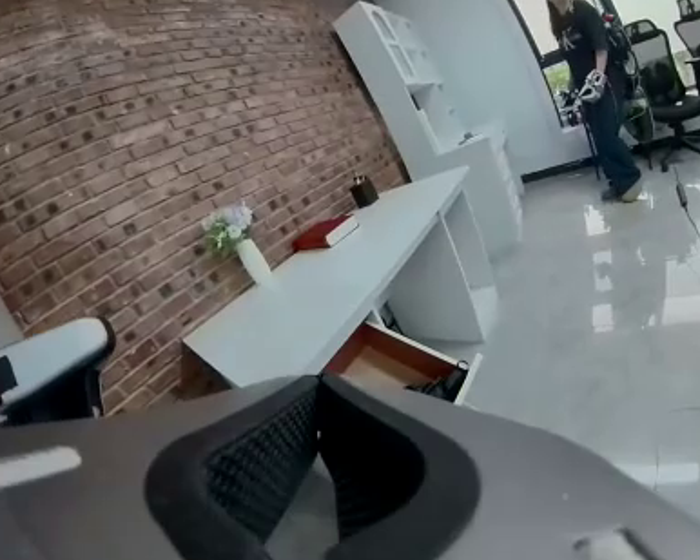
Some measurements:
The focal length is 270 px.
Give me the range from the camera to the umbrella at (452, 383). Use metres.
0.577
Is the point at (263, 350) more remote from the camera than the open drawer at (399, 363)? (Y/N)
N
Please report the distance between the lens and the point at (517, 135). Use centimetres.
224.5
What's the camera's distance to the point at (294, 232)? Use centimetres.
120.0
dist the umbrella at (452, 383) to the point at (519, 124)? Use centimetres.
271.9
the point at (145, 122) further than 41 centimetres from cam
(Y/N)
Y
